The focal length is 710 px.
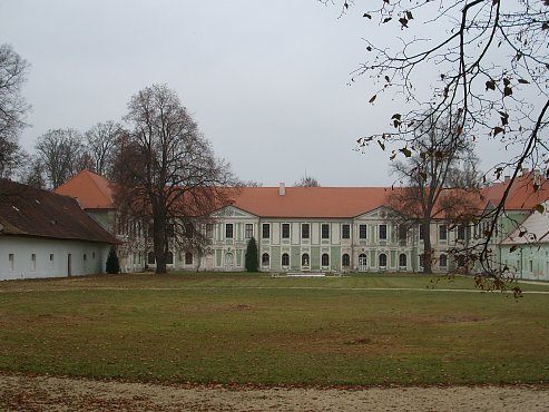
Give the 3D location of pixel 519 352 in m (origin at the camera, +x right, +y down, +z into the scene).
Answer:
(4.75, 2.84, 13.53)

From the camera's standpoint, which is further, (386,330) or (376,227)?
(376,227)

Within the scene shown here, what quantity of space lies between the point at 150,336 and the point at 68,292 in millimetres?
16941

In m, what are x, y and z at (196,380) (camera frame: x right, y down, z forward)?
(-1.15, 2.57, 10.45)

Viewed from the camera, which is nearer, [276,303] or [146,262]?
[276,303]

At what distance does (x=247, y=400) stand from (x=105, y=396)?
1847 mm

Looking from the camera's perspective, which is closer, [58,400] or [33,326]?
[58,400]

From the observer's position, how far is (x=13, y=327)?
56.3 feet

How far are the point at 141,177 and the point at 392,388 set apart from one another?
141 ft

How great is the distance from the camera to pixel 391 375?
425 inches

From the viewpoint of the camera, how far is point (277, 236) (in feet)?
254

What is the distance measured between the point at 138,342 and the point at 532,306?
52.2ft

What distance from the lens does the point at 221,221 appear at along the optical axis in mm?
77234

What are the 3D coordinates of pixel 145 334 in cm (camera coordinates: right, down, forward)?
(-299, 298, 1648)

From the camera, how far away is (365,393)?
951cm

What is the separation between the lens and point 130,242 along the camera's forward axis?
5461cm

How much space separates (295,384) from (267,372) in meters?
1.03

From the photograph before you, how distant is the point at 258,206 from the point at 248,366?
67.3 metres

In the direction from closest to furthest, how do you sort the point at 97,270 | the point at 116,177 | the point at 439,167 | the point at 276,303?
the point at 439,167
the point at 276,303
the point at 116,177
the point at 97,270

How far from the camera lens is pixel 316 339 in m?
16.0

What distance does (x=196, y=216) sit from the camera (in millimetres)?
51551

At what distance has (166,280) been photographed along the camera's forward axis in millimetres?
46729

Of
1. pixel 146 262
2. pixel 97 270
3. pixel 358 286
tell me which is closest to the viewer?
pixel 358 286
